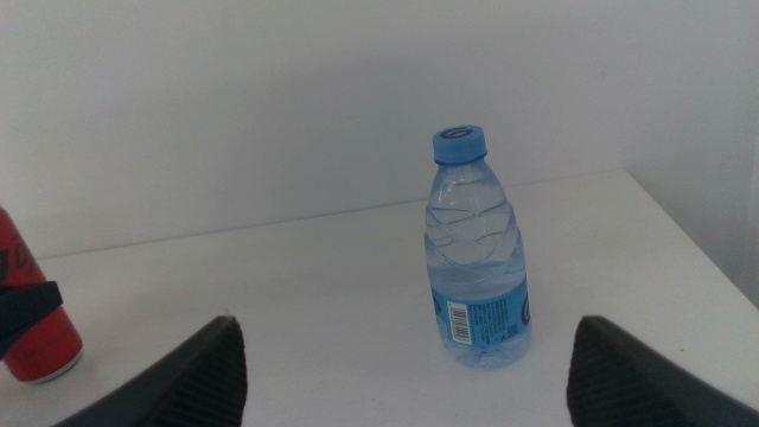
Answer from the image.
Question: How far ahead along the tool axis is the red can from the TCP (metres)? Just the number.
Answer: 0.28

Question: Is the bottle located at column 472, row 236 on the gripper's line, within 0.049 metres?
Answer: no

Question: The bottle located at column 472, row 236: how far in front of the fingers, along the direction the hand points (metres)? Just the number.
Answer: 0.20

Question: Looking at the image, is the red can situated on the gripper's left or right?
Answer: left

